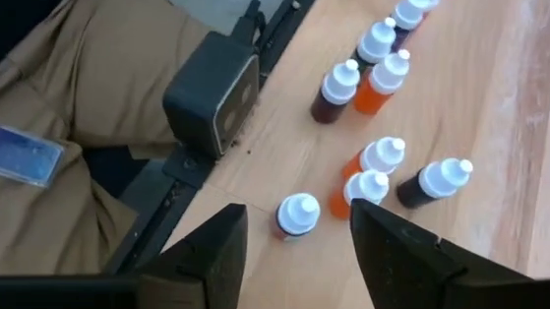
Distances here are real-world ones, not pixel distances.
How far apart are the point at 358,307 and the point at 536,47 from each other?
24.2 centimetres

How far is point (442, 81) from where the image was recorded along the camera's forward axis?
0.731 feet

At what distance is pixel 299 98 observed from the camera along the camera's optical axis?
203 millimetres

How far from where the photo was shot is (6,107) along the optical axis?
29.9cm

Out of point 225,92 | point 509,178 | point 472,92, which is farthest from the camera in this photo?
point 472,92

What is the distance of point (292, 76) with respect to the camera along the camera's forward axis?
0.208 meters

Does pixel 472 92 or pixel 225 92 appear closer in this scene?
pixel 225 92

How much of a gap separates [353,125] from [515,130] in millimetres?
114

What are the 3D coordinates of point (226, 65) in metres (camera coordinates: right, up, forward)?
(-0.022, 0.040, 0.142)

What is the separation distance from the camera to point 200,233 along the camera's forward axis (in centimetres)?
7.7

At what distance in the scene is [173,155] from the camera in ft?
0.578

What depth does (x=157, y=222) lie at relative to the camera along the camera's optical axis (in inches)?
6.59

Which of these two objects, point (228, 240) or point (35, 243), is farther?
point (35, 243)

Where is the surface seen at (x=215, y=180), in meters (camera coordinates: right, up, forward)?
(-0.033, -0.015, 0.176)

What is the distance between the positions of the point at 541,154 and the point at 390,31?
13.6 cm

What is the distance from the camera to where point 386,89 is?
17.8cm

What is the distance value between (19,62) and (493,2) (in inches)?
17.17

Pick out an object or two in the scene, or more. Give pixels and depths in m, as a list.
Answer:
- loose food coloring bottles [383,154]: 0.149 m
- single white-capped bottle [297,216]: 0.134 m
